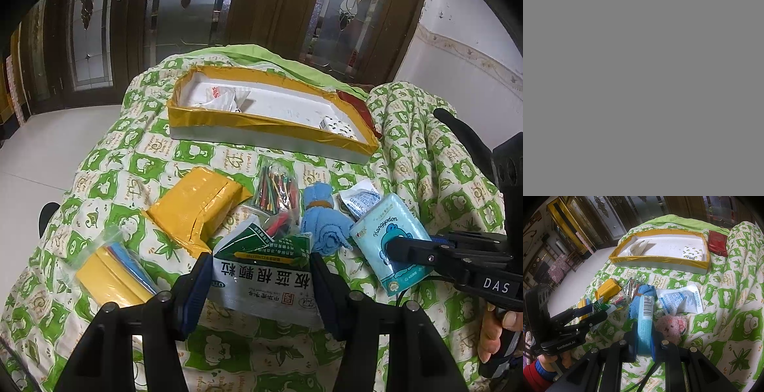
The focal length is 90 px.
Identify whichever of the light blue tissue pack seen at (645, 317) and the desiccant sachet seen at (679, 300) lies farther from the camera.
(a) the desiccant sachet
(b) the light blue tissue pack
-> (a) the desiccant sachet
At what distance from the camera does the pink plush toy seen at (671, 327) appear?
(a) 0.063 m
(b) 0.259 m
(c) 0.128 m
-> (c) 0.128 m
Is pixel (589, 370) further back in the scene than pixel (634, 225)?
(a) No
(b) Yes
-> (a) No
need distance the desiccant sachet seen at (679, 300) to the pink plush toy seen at (671, 327)
(a) 0.107 m
(b) 0.051 m
-> (b) 0.051 m
How far does pixel (628, 296) sit from pixel (633, 226)?
(a) 1.416 m
(b) 6.566 m
(c) 3.049 m
(d) 14.139 m
-> (a) 1.416 m
